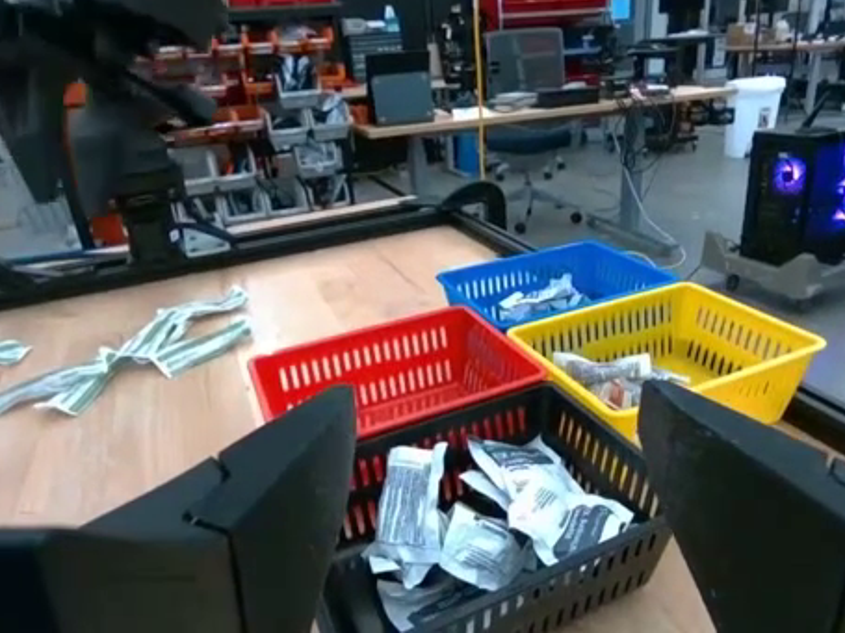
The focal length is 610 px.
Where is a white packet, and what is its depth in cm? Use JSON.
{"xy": [481, 559], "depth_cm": 25.2}
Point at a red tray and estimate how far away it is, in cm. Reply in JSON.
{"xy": [431, 362], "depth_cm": 42.2}
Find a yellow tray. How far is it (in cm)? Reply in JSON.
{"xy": [741, 353], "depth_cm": 38.8}
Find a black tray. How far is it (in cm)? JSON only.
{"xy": [559, 593], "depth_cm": 23.6}
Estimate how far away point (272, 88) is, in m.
2.212
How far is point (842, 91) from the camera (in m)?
4.616
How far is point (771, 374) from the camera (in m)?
0.326
